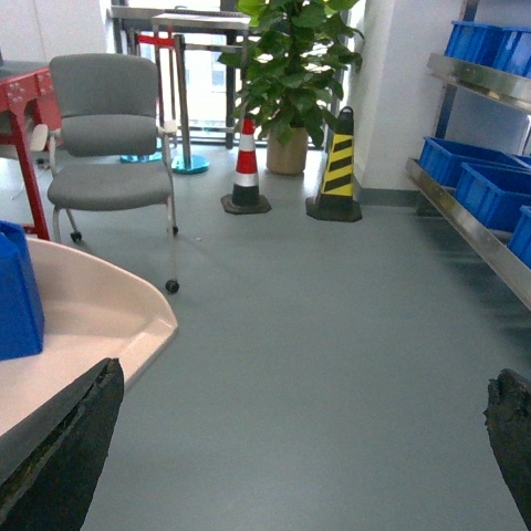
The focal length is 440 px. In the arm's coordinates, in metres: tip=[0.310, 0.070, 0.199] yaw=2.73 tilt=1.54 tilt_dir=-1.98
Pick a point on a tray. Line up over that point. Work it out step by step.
Tray: at (69, 322)
Spot straight below the gripper: below the image
Gap right in the image ≈ -0.156 m
Gap up in the image ≈ 0.188 m
Image right, in the arm's axes = (cos(yaw), sin(yaw)) = (cos(2.73), sin(2.73)) = (-0.916, 0.400)
Image up, in the arm's axes = (-sin(yaw), cos(yaw)) = (-0.400, -0.916)
Move = gap right × image right + gap up × image up = -0.156 × (-0.916, 0.400) + 0.188 × (-0.400, -0.916) = (0.068, -0.235) m
Target = tip + move = (0.310, 0.070) + (0.068, -0.235) = (0.378, -0.165) m
Distance to move = √(0.068² + (-0.235)²) = 0.245 m
Lined up before the move (within 0.02 m)? 0.245 ≥ 0.02, so no
